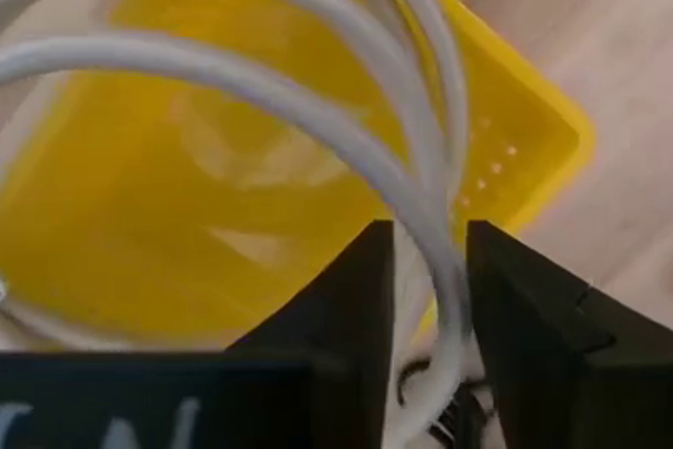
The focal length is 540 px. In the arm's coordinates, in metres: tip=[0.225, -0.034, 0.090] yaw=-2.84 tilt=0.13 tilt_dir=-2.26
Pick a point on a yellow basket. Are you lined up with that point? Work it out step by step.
Yellow basket: at (168, 213)
Where the gripper would land: (383, 130)
Offset right in the picture: about -0.084 m
Offset up in the picture: about -0.031 m
Picture right, in the arm's axes = (cos(yaw), sin(yaw)) = (cos(-2.84), sin(-2.84)) = (-0.955, -0.297)
Picture up, in the arm's axes = (-sin(yaw), cos(yaw)) = (0.297, -0.955)
Move = offset right * picture right + offset up * picture up = -0.084 * (-0.955, -0.297) + (-0.031) * (0.297, -0.955) = (0.071, 0.055) m
Goal = tip + move = (0.225, -0.034) + (0.071, 0.055) = (0.296, 0.021) m
Distance to move = sqrt(0.071^2 + 0.055^2) = 0.090 m
Lined up (within 0.02 m)? 0.090 >= 0.02, so no
